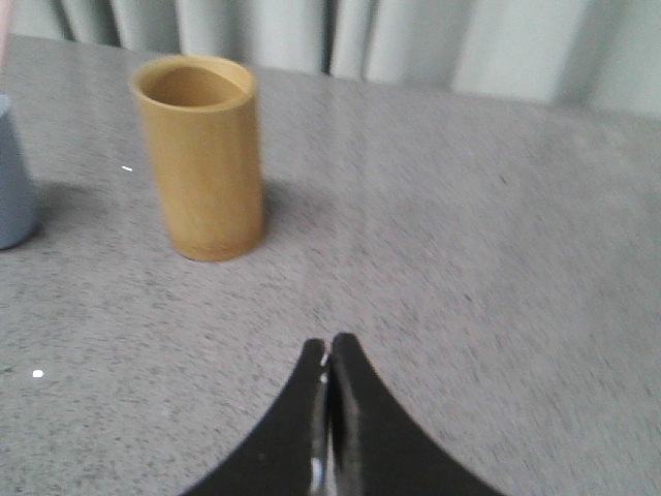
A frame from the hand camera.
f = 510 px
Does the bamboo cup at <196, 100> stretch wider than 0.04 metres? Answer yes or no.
Yes.
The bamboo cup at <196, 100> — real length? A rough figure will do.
0.15 metres.
